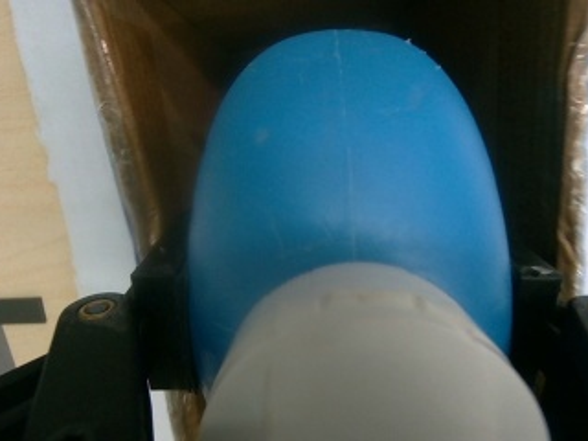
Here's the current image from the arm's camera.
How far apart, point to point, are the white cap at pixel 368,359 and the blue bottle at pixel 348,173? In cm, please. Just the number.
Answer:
3.4
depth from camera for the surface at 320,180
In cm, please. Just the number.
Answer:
7.3
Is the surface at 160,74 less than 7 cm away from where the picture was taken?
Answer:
no
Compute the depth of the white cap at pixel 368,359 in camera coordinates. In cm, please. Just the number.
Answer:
5.3
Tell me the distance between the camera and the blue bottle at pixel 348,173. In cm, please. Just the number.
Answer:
7.4
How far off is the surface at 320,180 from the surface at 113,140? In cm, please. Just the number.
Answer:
4.6
